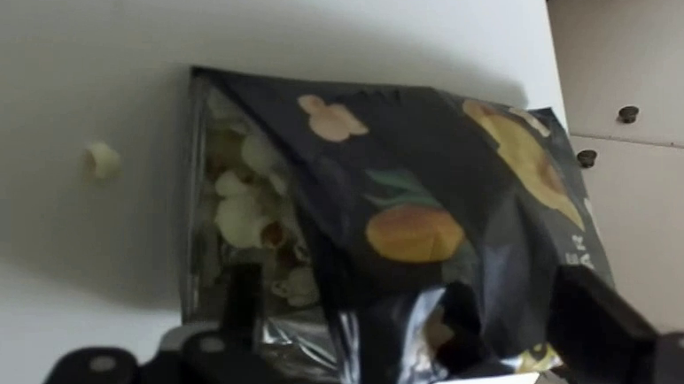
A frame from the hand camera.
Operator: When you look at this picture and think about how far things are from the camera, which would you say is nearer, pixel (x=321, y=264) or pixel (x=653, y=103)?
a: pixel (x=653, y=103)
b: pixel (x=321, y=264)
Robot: b
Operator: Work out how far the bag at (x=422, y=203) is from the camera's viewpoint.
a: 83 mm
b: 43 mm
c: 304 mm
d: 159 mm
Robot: d
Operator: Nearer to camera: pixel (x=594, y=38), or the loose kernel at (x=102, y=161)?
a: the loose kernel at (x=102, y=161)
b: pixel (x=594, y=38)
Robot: a
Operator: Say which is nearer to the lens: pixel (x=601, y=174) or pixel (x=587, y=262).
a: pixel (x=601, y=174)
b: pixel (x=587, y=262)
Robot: b
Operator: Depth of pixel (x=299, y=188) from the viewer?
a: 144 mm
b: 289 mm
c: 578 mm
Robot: a
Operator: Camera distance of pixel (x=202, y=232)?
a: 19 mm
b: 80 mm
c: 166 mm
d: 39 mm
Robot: c
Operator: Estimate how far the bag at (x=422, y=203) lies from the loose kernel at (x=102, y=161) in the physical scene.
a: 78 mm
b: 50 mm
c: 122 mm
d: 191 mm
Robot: a
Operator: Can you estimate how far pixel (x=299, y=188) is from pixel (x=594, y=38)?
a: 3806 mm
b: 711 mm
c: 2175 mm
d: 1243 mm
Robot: d
